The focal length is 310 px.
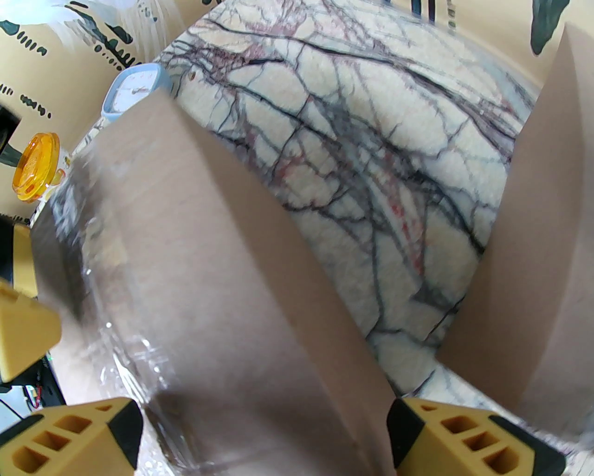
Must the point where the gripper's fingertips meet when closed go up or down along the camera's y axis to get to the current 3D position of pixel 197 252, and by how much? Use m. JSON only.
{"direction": "up", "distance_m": 0.045}

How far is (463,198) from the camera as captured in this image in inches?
9.01

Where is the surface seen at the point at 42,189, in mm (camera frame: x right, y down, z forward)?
(-274, -62, 299)

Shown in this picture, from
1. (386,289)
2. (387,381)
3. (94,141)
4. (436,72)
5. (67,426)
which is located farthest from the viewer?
(436,72)

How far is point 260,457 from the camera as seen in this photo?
8.0 centimetres

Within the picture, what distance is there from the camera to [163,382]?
95mm

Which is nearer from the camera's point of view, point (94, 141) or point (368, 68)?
point (94, 141)

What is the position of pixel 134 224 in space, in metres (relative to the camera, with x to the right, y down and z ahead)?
(-0.052, -0.007, 0.114)

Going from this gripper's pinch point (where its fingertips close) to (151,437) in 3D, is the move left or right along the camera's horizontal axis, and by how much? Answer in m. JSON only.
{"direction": "left", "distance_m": 0.046}

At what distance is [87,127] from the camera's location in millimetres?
492

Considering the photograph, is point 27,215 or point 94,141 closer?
point 94,141

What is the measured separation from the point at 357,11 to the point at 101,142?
1.228 ft

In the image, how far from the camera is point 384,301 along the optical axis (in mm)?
235

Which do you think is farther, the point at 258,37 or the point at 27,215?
the point at 27,215

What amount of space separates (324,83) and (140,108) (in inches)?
9.17

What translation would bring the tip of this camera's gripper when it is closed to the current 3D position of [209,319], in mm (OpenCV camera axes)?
(-20, -24, 6)

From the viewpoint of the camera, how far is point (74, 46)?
0.357 meters

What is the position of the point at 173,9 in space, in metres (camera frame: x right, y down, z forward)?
(-0.174, -0.429, 0.431)

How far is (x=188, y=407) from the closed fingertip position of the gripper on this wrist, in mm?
29

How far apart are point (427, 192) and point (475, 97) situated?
0.135m

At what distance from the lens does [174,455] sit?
0.088 m

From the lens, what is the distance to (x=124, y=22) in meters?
0.388

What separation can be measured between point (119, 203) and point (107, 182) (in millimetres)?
16

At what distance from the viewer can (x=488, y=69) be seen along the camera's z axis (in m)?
0.239

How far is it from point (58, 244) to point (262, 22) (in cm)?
40.1

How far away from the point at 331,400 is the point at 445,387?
0.188m

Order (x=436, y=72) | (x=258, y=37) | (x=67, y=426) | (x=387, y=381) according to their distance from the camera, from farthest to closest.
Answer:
(x=258, y=37), (x=436, y=72), (x=387, y=381), (x=67, y=426)
